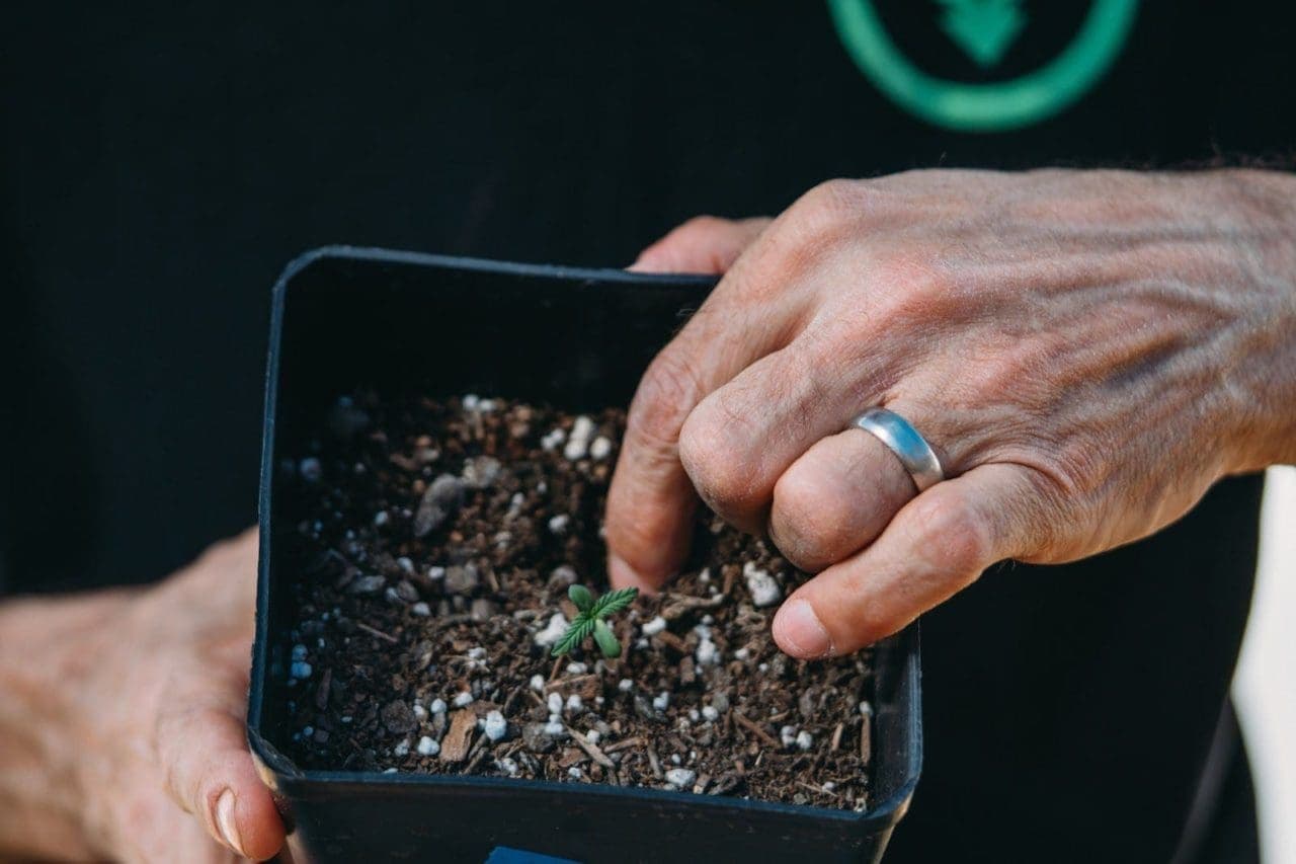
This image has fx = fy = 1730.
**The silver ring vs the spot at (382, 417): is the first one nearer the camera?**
Yes

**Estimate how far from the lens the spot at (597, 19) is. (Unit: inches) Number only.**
15.7

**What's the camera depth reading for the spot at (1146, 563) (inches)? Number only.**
15.8

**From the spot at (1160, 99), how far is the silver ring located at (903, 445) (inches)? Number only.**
6.0

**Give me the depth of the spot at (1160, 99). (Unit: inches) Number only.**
15.6

